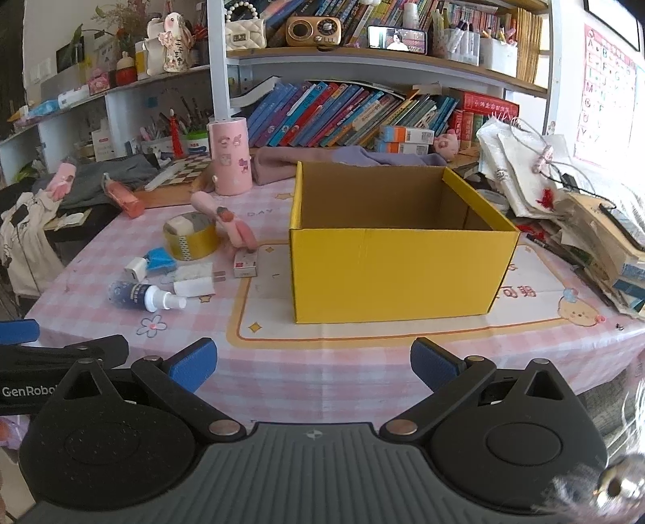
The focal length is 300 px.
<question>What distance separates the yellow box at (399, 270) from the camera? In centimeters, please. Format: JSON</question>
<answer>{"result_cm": 28.0}</answer>
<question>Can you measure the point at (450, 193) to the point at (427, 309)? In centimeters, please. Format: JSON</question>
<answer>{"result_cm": 20.5}</answer>
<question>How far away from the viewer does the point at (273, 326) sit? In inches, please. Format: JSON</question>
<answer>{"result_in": 12.7}</answer>
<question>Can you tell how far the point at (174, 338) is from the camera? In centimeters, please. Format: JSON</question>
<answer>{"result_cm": 30.4}</answer>
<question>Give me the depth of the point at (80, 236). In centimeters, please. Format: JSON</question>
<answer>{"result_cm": 54.3}</answer>
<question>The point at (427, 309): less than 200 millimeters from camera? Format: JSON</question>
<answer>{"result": false}</answer>
